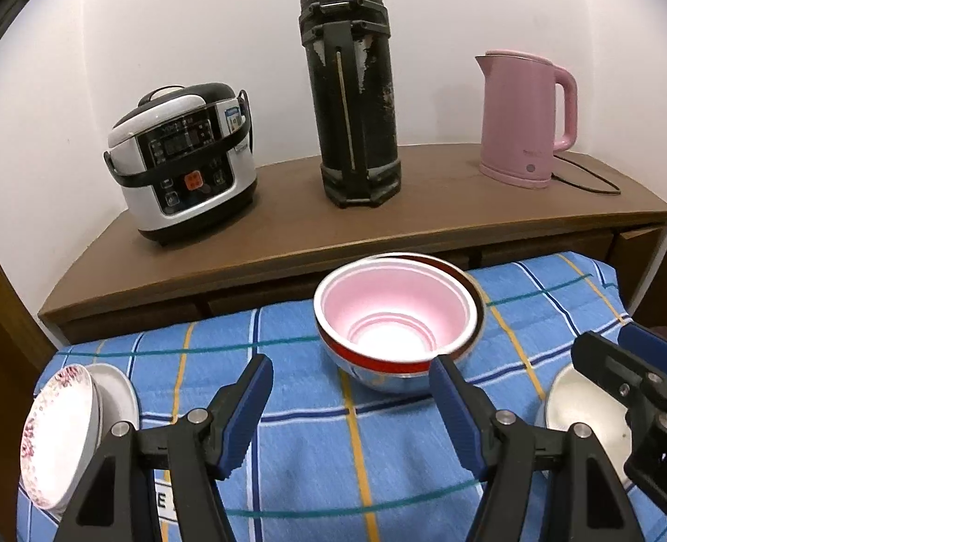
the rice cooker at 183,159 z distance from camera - 29.5 cm
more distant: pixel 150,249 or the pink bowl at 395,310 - pixel 150,249
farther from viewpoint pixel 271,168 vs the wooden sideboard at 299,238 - pixel 271,168
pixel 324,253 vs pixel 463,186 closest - pixel 324,253
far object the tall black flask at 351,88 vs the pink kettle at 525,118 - the pink kettle
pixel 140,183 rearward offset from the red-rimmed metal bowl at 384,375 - 12.5 cm
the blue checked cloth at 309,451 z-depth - 17.7 cm
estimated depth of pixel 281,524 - 13.2 cm
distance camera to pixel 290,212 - 38.3 cm
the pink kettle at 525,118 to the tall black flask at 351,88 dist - 29.1 cm
